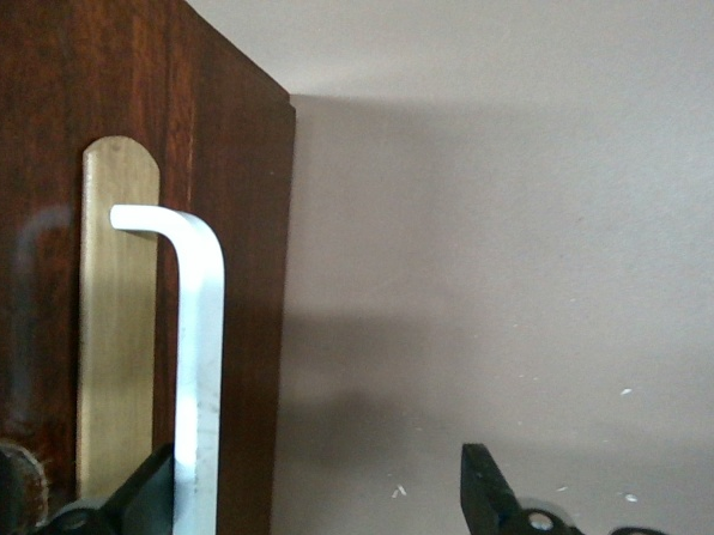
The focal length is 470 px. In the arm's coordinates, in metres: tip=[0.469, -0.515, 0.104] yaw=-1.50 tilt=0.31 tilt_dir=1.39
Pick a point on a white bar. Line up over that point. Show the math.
White bar: at (200, 383)
Going straight down, the gripper lands at: (394, 395)
Error right in the image ≈ -0.025 m
Error up in the image ≈ 0.037 m
Image right, in the arm's axes = (cos(yaw), sin(yaw)) = (cos(-1.50), sin(-1.50)) = (0.071, -0.997)
Image up, in the arm's axes = (-sin(yaw), cos(yaw)) = (0.997, 0.071)
Move = error right * image right + error up * image up = -0.025 * (0.071, -0.997) + 0.037 * (0.997, 0.071) = (0.035, 0.028) m
Goal = tip + move = (0.469, -0.515) + (0.035, 0.028) = (0.504, -0.487) m
Length of the move = sqrt(0.035^2 + 0.028^2) = 0.045 m
Lined up before moving (within 0.02 m)? 0.045 >= 0.02, so no
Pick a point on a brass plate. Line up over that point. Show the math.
Brass plate: at (116, 347)
Going straight down, the gripper lands at: (394, 395)
Error right in the image ≈ -0.064 m
Error up in the image ≈ 0.046 m
Image right, in the arm's axes = (cos(yaw), sin(yaw)) = (cos(-1.50), sin(-1.50)) = (0.071, -0.997)
Image up, in the arm's axes = (-sin(yaw), cos(yaw)) = (0.997, 0.071)
Move = error right * image right + error up * image up = -0.064 * (0.071, -0.997) + 0.046 * (0.997, 0.071) = (0.041, 0.067) m
Goal = tip + move = (0.469, -0.515) + (0.041, 0.067) = (0.510, -0.448) m
Length of the move = sqrt(0.041^2 + 0.067^2) = 0.079 m
Lined up before moving (within 0.02 m)? 0.079 >= 0.02, so no
